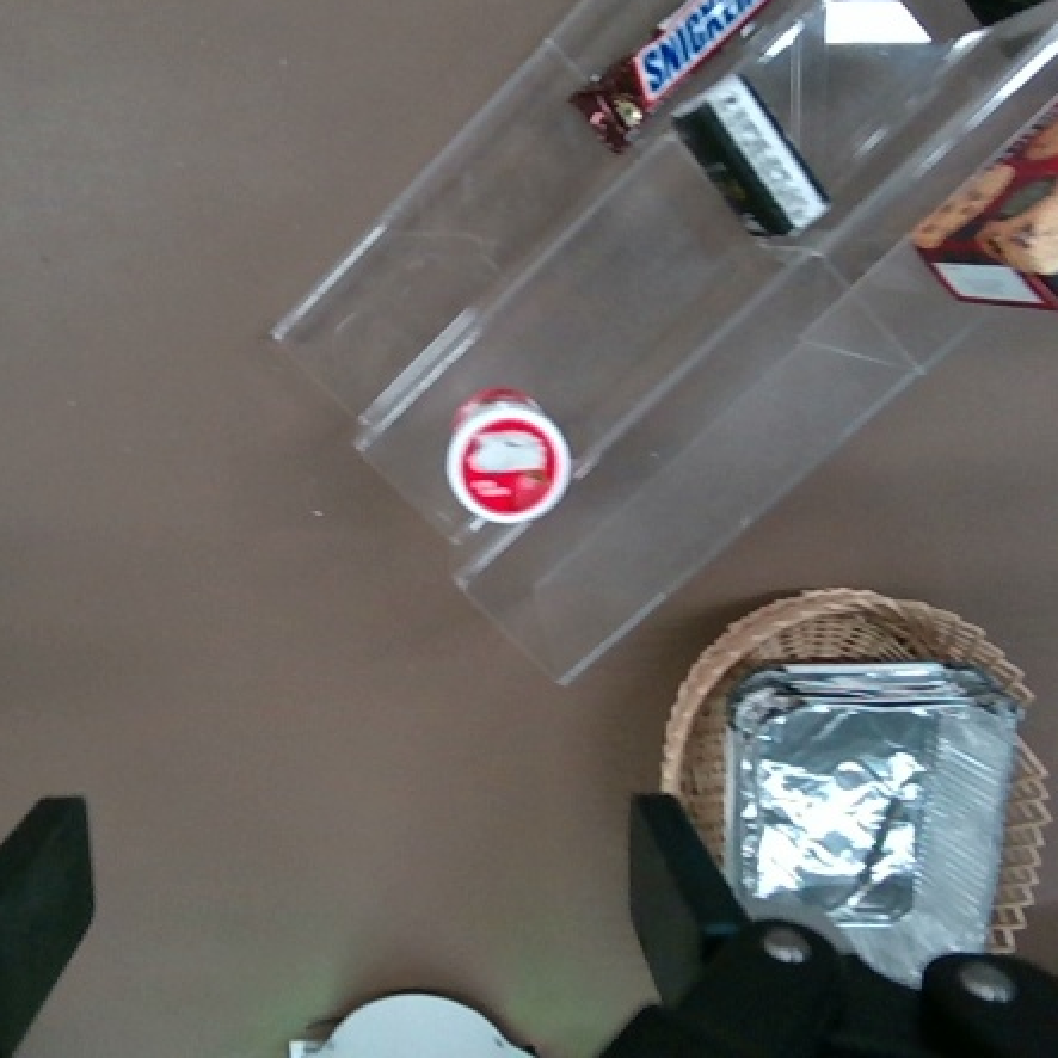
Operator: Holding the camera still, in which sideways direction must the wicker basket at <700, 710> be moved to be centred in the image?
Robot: left
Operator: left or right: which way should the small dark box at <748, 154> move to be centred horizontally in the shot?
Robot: left
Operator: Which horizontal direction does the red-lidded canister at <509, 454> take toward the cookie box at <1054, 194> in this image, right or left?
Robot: right
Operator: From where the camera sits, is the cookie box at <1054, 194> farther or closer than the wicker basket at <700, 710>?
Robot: closer
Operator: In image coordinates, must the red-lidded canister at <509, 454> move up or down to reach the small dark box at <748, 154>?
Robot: up
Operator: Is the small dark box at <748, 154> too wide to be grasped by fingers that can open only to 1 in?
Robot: yes
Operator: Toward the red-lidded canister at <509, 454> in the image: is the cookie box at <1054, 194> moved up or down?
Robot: down
